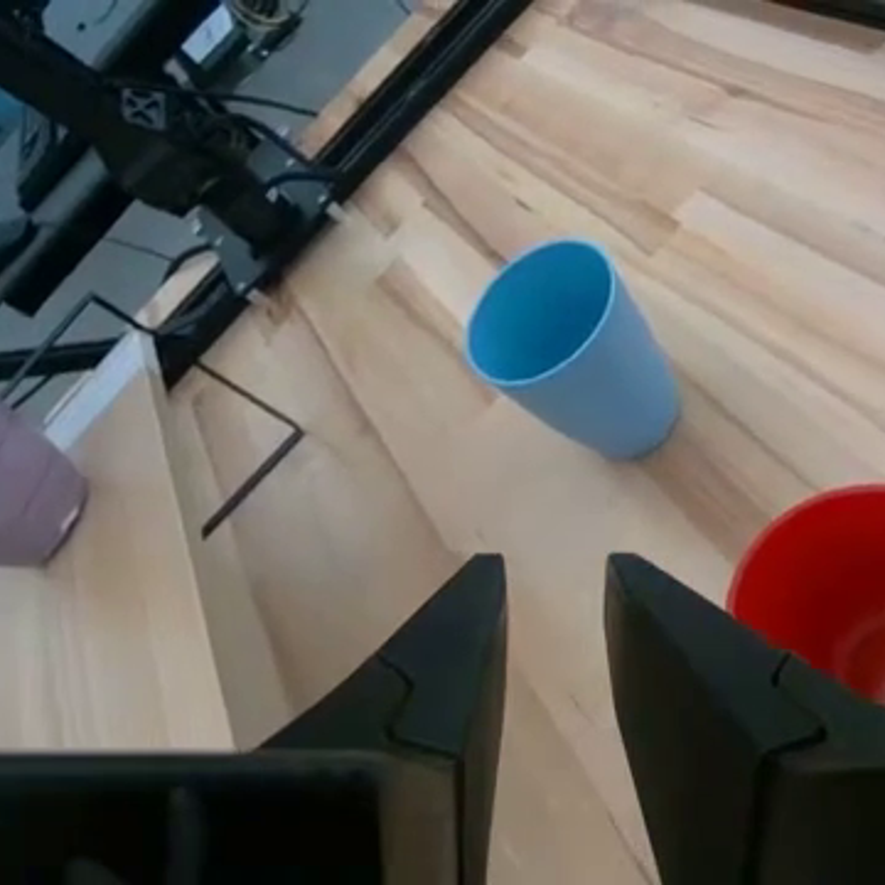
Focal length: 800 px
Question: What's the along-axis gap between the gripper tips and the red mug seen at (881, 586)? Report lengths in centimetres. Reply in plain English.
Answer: For the fingertips to be even with the red mug seen at (881, 586), the arm must advance 16.2 cm.

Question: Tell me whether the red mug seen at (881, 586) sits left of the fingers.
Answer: no

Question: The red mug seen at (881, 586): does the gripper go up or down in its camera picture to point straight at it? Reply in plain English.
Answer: Going by the hand-eye camera, the hand must shift toward the red mug seen at (881, 586) down.

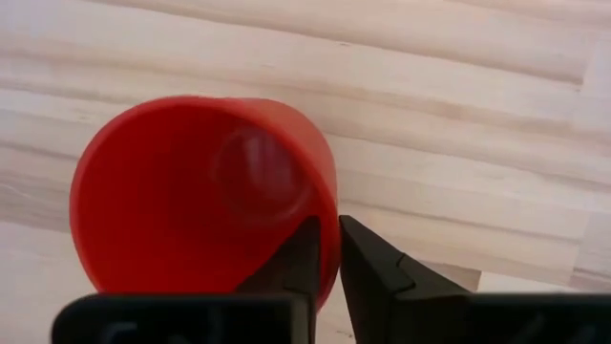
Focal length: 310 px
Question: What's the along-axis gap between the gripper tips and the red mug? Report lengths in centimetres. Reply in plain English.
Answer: For the fingertips to be even with the red mug, the arm must advance 5.4 cm.

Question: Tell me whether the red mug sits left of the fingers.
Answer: yes

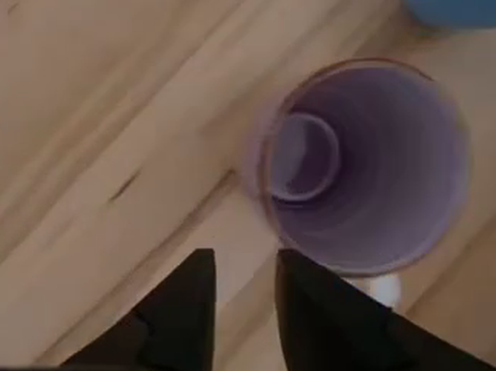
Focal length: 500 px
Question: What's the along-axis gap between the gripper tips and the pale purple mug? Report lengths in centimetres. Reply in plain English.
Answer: For the fingertips to be even with the pale purple mug, the arm must advance 16.8 cm.

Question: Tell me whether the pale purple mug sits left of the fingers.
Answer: no

